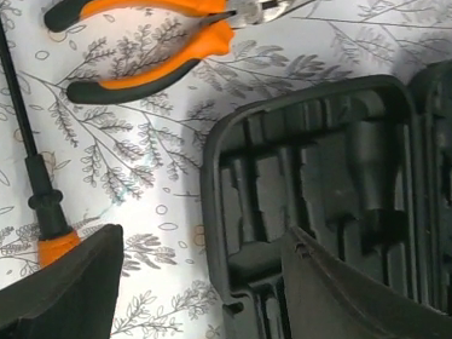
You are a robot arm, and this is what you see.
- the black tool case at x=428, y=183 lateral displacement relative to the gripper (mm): right by 147
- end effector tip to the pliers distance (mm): 160
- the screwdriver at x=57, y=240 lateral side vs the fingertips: left
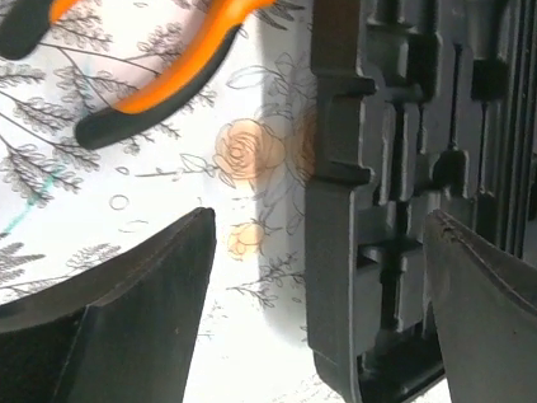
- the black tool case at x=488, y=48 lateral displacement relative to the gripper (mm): right by 91
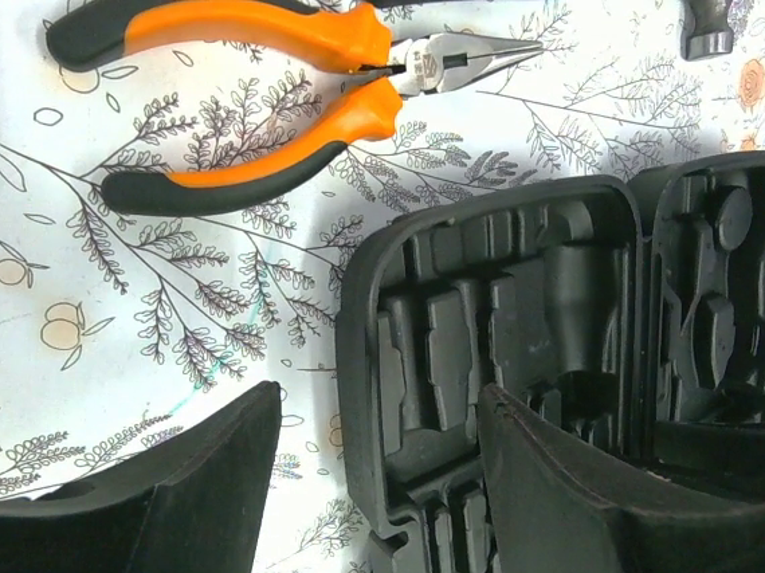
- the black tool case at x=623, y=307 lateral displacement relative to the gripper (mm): right by 110
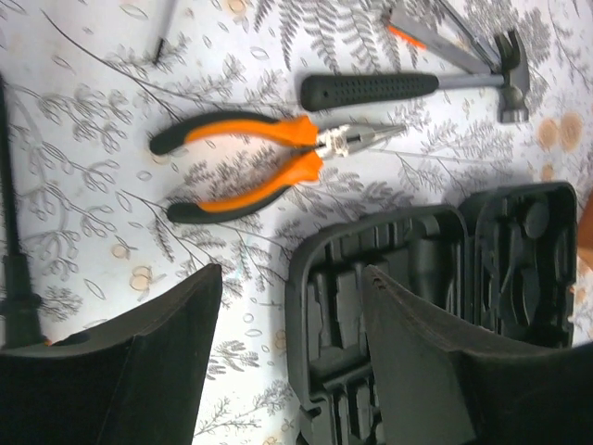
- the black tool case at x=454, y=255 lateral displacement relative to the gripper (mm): right by 120
